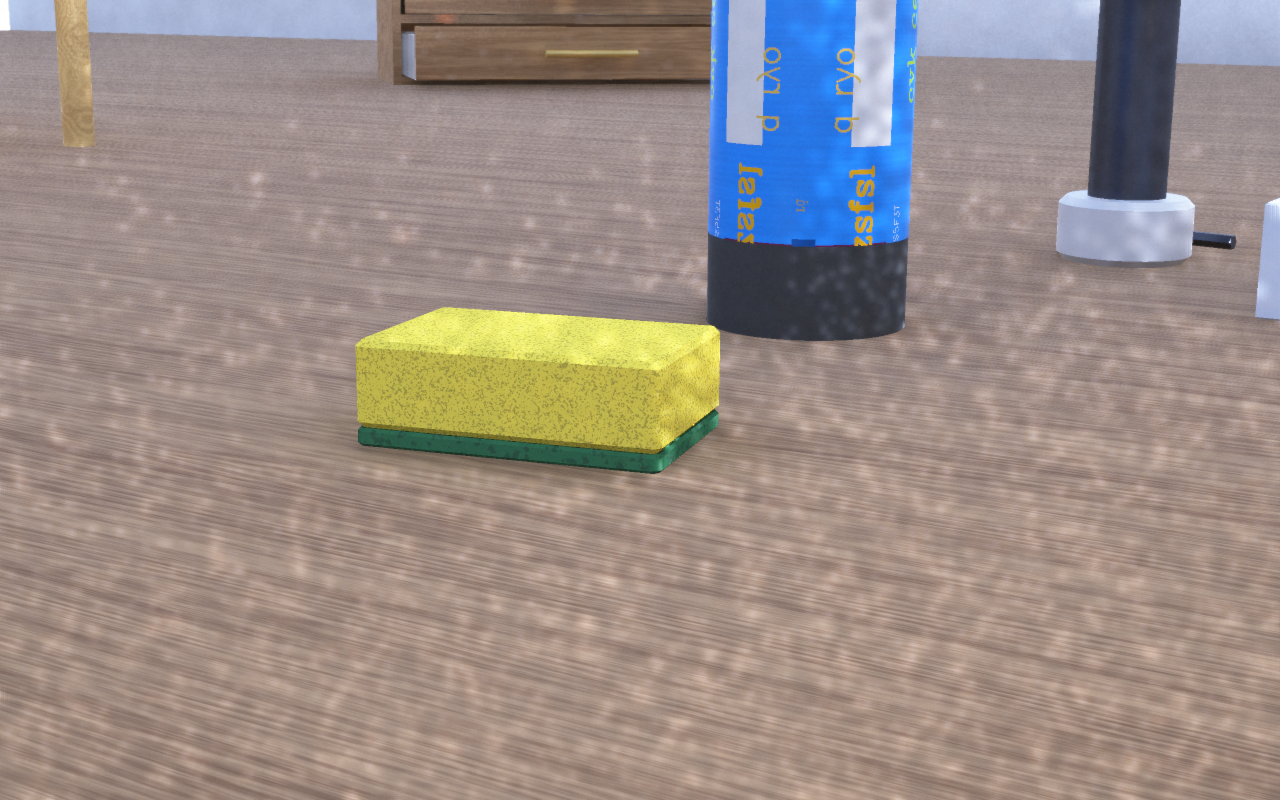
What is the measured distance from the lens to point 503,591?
437 millimetres

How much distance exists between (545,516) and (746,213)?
0.284 m

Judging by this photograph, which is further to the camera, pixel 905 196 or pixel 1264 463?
pixel 905 196

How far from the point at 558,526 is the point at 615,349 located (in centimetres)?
8.4

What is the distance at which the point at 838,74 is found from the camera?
72.7 centimetres

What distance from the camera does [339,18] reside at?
4.897 m

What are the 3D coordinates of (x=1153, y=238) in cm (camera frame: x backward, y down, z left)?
(-95.1, -8.6, -27.4)

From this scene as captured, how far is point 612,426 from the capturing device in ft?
1.782

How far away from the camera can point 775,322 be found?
75.3 cm

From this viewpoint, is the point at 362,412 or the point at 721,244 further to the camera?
the point at 721,244

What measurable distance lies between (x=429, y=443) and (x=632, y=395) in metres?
0.071

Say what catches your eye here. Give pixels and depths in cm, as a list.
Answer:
- sponge (540, 388): 54.8 cm

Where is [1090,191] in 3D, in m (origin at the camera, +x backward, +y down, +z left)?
(-0.979, -0.115, -0.248)

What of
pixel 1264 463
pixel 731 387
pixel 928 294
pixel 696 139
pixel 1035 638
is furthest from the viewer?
pixel 696 139

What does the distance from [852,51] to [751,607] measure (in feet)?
1.182

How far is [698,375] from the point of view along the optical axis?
57.3 centimetres

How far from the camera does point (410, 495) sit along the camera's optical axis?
20.41 inches

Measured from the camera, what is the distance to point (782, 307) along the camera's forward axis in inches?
29.55
